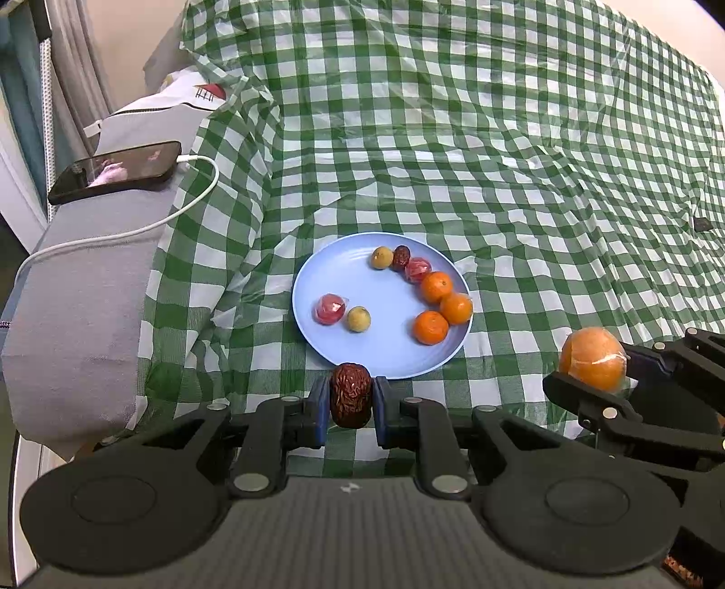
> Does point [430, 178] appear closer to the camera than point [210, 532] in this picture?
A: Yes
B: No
B
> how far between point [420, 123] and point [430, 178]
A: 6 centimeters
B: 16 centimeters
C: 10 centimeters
B
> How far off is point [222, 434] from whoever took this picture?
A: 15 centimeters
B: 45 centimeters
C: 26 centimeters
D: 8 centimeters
D
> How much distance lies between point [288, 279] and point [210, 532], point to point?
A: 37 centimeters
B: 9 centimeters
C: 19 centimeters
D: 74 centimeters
A
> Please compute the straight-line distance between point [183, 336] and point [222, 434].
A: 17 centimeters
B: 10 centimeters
A
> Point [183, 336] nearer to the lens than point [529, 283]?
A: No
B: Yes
B
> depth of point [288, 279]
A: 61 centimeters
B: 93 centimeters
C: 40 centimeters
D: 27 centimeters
C
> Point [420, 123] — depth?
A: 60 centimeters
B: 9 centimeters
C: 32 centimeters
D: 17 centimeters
A
